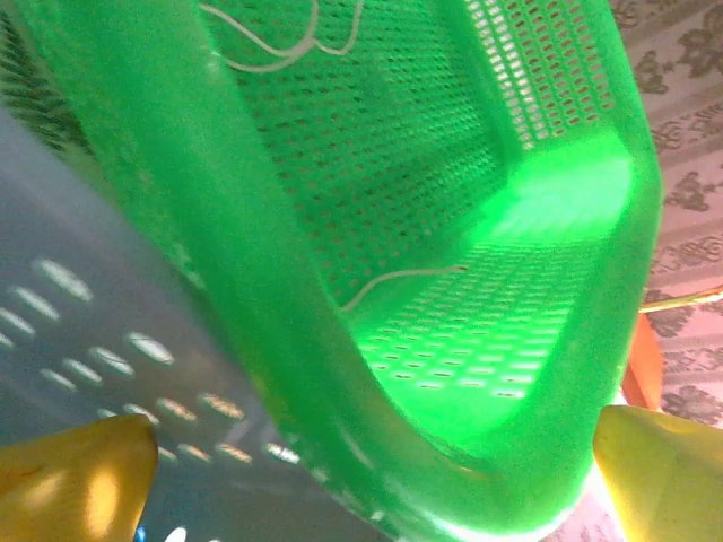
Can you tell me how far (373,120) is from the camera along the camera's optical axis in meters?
0.234

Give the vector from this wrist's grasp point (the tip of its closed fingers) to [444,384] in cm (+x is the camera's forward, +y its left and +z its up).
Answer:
(3.8, -2.2, 0.1)

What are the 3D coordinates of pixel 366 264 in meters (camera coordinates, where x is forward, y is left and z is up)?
(0.204, -0.001, 0.003)

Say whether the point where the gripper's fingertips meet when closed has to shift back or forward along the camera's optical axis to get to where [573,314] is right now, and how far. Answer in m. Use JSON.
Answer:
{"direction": "forward", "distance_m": 0.060}

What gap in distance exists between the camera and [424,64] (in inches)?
11.36

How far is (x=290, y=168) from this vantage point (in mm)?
183

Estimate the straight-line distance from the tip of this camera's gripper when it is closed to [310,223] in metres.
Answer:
0.109

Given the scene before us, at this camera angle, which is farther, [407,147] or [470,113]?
[470,113]

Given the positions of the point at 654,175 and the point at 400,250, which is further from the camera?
the point at 654,175

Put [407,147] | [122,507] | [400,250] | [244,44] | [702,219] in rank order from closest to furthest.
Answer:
1. [122,507]
2. [244,44]
3. [400,250]
4. [407,147]
5. [702,219]

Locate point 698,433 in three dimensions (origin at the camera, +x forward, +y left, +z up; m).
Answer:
(0.076, -0.058, -0.028)

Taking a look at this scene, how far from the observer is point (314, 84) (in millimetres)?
206

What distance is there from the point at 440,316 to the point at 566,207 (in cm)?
15.9

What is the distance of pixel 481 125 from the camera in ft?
1.099

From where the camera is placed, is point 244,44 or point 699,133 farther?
point 699,133

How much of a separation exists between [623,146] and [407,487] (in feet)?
1.076

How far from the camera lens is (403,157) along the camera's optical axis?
0.810 feet

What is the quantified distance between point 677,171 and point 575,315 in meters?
0.463

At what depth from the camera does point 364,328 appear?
0.183 meters

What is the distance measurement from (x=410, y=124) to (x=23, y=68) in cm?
18.8

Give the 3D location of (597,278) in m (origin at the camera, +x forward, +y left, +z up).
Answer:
(0.177, -0.094, -0.003)

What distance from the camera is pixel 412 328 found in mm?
176

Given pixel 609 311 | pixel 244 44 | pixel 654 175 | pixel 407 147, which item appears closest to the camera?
pixel 609 311

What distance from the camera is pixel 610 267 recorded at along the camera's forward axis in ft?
0.612

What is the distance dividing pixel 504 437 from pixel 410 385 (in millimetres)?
38

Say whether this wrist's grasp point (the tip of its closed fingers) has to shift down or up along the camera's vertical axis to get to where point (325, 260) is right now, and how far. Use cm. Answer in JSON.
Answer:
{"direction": "up", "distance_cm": 3.9}
